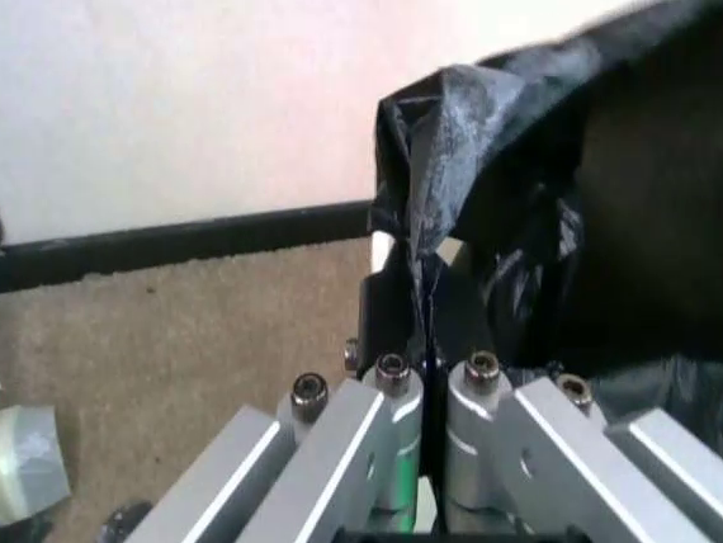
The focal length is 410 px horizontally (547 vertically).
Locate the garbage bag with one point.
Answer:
(605, 196)

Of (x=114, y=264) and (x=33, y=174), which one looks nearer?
(x=33, y=174)

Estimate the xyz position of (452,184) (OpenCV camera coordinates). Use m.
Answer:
(0.024, -0.017, 0.110)

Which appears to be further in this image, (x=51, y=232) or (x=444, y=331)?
(x=51, y=232)

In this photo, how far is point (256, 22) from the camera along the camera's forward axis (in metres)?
0.416

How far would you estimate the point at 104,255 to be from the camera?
0.519m

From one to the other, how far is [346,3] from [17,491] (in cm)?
45.7

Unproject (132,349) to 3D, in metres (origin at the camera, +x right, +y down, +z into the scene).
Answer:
(-0.269, 0.069, 0.489)

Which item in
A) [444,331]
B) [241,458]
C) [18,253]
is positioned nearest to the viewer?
[241,458]

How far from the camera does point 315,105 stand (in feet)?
1.613

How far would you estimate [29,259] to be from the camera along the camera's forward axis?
1.608 ft

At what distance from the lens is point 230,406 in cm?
47.3

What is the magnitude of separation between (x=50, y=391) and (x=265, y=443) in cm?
49.7

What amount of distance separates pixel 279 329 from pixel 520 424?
48.0cm

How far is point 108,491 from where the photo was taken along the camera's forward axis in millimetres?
411

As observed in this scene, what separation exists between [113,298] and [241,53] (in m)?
0.282

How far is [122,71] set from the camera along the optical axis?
405 mm

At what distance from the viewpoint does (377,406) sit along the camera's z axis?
8.0 centimetres
